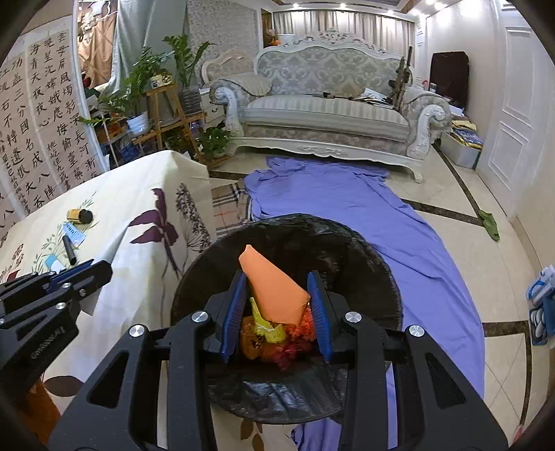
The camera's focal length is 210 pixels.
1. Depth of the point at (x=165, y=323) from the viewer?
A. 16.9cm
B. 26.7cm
A
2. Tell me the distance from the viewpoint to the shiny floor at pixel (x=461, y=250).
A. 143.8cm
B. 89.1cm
B
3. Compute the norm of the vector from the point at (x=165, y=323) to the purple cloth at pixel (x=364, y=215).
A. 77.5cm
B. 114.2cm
B
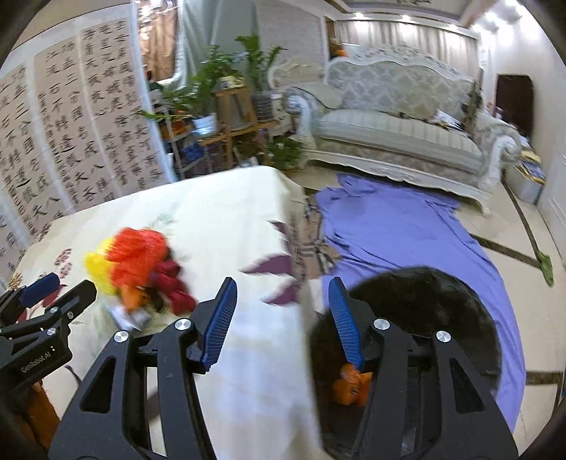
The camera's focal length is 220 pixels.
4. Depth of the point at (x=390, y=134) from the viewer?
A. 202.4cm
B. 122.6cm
B
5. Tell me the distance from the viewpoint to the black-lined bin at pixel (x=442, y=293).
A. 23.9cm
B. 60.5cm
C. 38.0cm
A
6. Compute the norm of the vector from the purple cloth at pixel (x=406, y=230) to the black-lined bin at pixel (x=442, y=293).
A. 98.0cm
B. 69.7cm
A
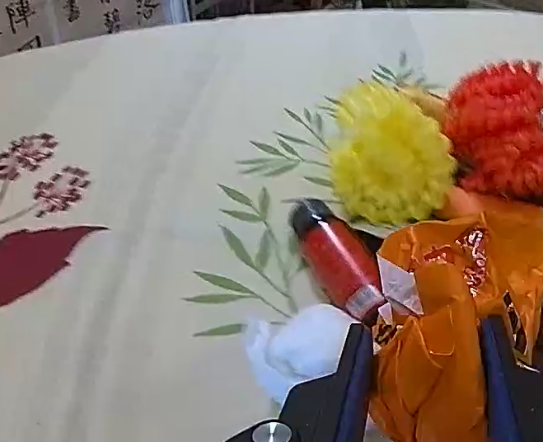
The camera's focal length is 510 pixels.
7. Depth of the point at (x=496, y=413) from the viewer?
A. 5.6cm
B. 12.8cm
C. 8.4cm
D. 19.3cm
C
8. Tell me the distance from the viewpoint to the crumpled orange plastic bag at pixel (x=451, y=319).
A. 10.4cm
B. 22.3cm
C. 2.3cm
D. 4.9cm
A
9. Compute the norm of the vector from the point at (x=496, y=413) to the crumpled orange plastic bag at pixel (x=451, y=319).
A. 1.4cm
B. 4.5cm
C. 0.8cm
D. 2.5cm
D
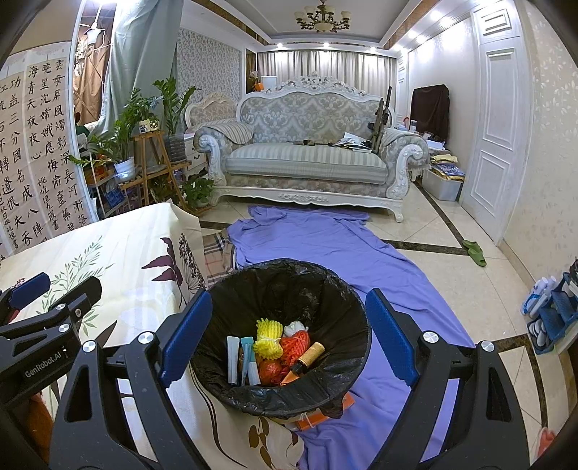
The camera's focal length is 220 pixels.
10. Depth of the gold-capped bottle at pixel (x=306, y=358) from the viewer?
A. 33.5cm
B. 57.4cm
A
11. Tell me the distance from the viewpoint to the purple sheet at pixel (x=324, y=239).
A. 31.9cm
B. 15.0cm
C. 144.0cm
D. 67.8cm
C
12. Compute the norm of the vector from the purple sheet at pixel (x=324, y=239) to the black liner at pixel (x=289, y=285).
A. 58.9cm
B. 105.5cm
B
